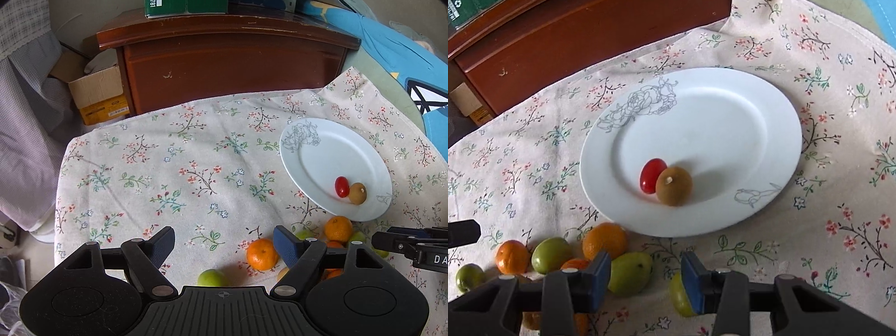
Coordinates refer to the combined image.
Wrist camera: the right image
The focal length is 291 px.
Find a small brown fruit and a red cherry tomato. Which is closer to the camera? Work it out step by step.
Small brown fruit: pixel (674, 186), depth ≈ 20.6 cm
Red cherry tomato: pixel (653, 169), depth ≈ 23.0 cm
Depths: 20.6 < 23.0
Answer: small brown fruit
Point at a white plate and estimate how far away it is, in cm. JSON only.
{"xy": [726, 115], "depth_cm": 26.2}
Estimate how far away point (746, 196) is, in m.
0.20
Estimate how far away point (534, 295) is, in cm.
8.5
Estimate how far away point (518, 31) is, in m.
0.32
